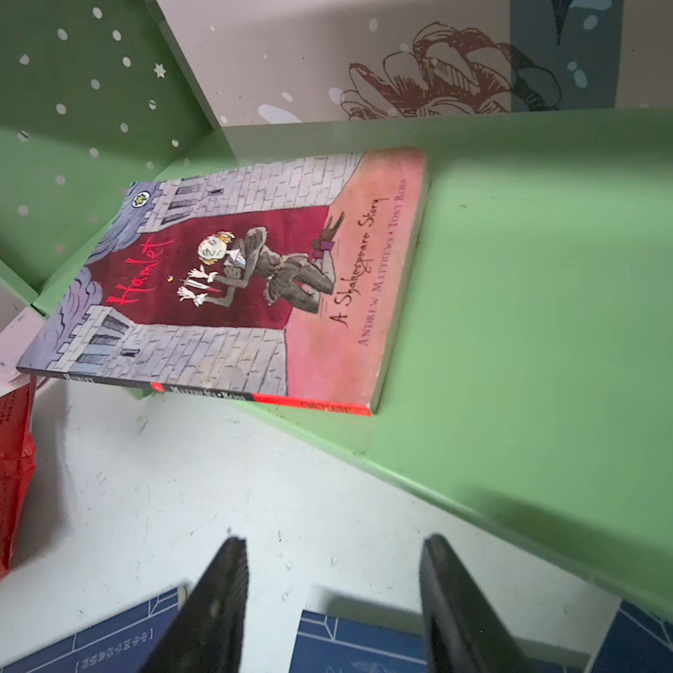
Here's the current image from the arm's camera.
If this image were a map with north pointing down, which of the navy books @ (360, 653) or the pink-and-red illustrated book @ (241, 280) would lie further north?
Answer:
The navy books
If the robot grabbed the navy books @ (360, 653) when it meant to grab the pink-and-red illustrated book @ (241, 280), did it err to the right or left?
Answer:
Right
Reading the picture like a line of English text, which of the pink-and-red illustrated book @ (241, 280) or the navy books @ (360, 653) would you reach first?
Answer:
The pink-and-red illustrated book
